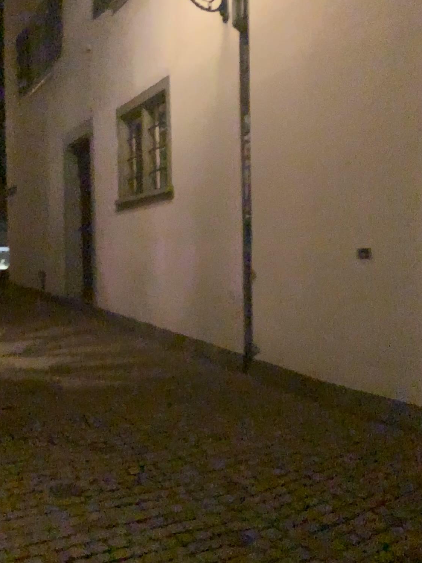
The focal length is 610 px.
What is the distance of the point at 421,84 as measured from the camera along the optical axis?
403 centimetres

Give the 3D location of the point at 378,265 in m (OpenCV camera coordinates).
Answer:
(1.22, -0.12, 4.42)

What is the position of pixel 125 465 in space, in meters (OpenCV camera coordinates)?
(-0.52, 1.10, 3.66)

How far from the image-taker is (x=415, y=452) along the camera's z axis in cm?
376

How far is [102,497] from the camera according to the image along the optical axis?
3235 mm

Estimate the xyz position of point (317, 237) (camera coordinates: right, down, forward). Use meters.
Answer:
(0.86, -0.36, 4.94)

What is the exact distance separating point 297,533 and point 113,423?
189 cm

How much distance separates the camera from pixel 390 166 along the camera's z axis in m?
4.29

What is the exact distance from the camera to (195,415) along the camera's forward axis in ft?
15.1

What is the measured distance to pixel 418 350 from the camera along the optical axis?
416 cm

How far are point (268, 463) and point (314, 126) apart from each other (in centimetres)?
270

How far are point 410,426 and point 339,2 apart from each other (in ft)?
10.4

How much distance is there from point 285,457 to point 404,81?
263cm

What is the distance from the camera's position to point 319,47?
484cm

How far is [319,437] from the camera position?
407 centimetres

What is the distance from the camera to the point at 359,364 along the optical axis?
463cm
